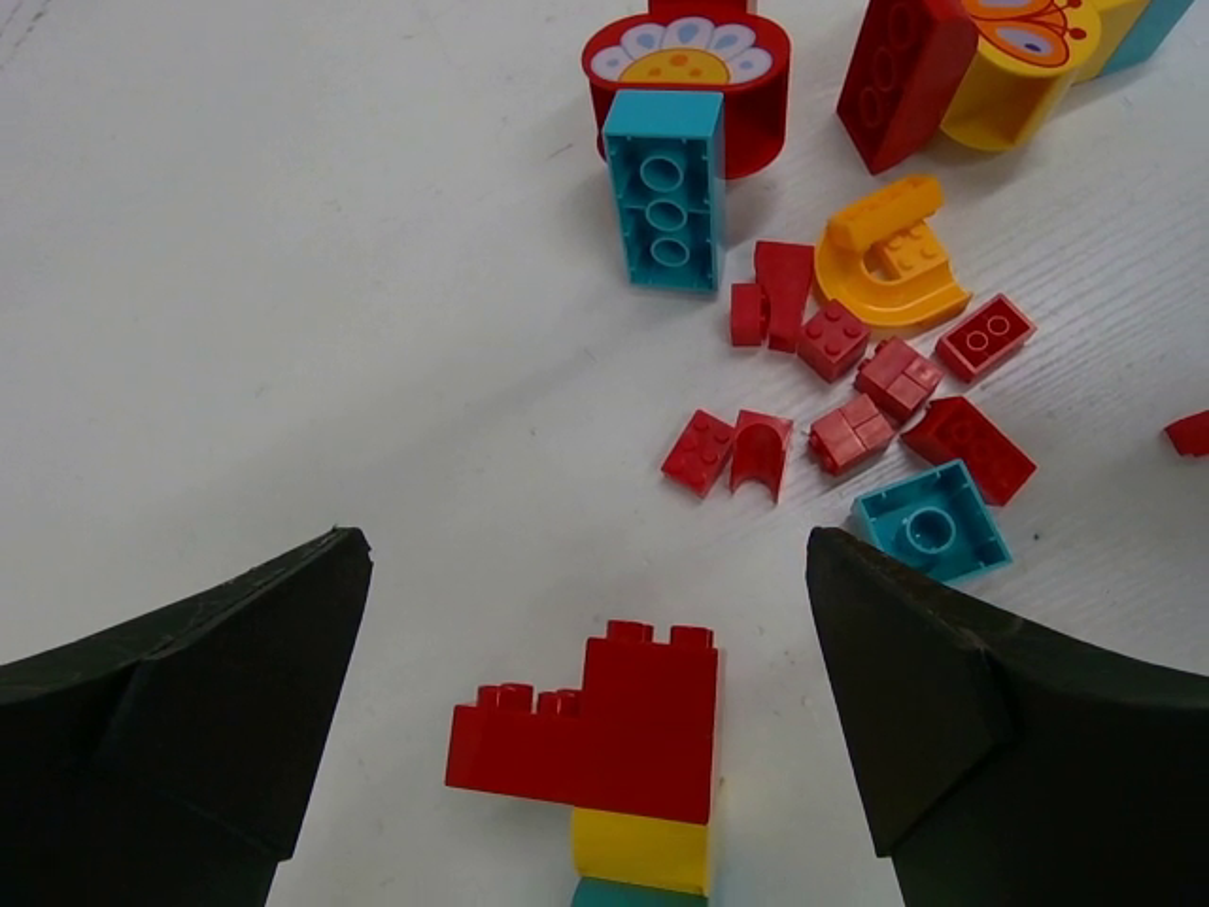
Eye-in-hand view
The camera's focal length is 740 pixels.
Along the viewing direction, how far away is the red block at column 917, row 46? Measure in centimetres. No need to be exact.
21 centimetres

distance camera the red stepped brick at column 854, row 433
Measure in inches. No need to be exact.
9 inches

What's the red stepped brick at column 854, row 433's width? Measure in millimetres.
23 millimetres

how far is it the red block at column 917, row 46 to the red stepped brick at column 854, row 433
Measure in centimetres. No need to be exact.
11 centimetres

